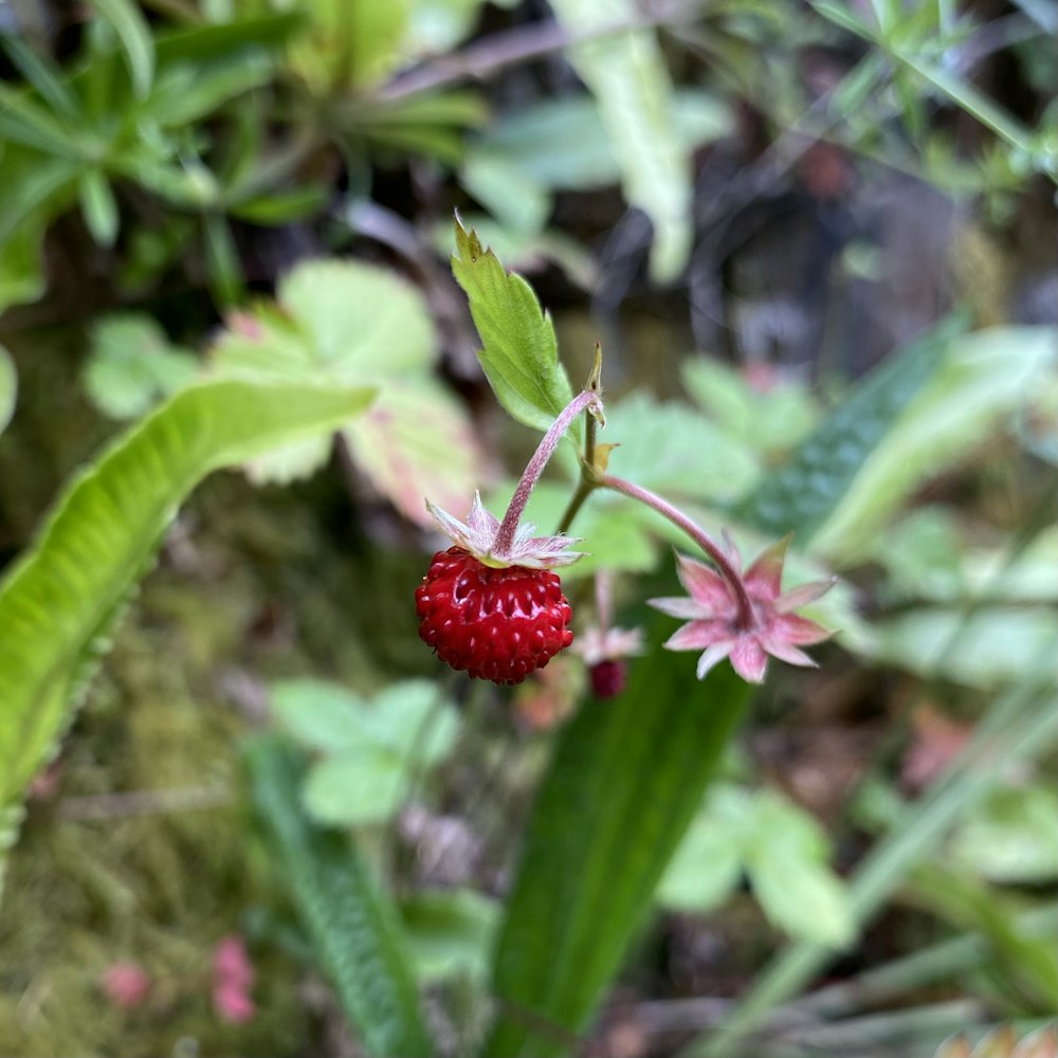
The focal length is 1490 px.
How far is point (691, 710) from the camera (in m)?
0.170
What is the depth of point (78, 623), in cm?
14.9
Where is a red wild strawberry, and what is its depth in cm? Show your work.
Position in the image: (495, 598)
Endpoints: (476, 496), (516, 682)
Size in pixels = sqrt((516 - 476)^2 + (682 - 496)^2) = 190 px
Physical size ≈ 1.4 cm
Distance = focal length * physical size / size in pixels = 1490 * 1.4 / 190 = 11.0 cm
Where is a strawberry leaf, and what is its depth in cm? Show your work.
Position in the image: (511, 335)
Endpoints: (458, 219), (549, 424)
Size in pixels = sqrt((549 - 458)^2 + (424 - 219)^2) = 224 px
Physical size ≈ 1.6 cm
Distance = focal length * physical size / size in pixels = 1490 * 1.6 / 224 = 10.6 cm
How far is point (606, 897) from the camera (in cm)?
17.7
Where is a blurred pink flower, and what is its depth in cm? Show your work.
Position in the image: (739, 624)
Endpoints: (650, 603), (830, 633)
Size in pixels = sqrt((830 - 650)^2 + (633 - 603)^2) = 182 px
Physical size ≈ 1.5 cm
Distance = focal length * physical size / size in pixels = 1490 * 1.5 / 182 = 12.3 cm
